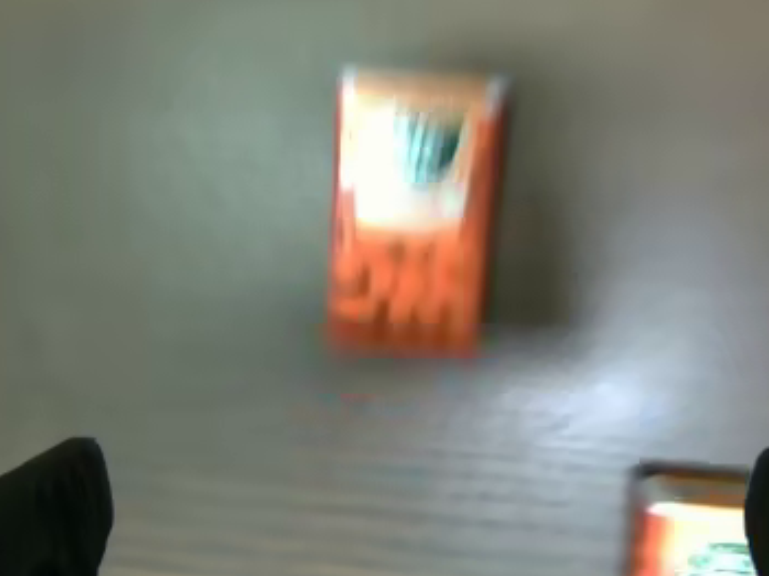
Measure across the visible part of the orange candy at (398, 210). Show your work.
Real size ≈ 3.8 cm
Endpoints: (332, 207), (494, 216)
Size in the image = √((494 − 332)² + (216 − 207)²) = 162 px
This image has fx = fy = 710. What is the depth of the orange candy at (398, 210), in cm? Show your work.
Depth = focal length × real size / size in the image = 710 × 3.8 / 162 = 16.7 cm
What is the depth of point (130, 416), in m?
0.187
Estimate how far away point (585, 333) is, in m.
0.180
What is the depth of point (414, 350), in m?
0.182
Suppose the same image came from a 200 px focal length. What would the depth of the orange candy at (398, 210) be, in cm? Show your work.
Depth = focal length × real size / size in the image = 200 × 3.8 / 162 = 4.7 cm
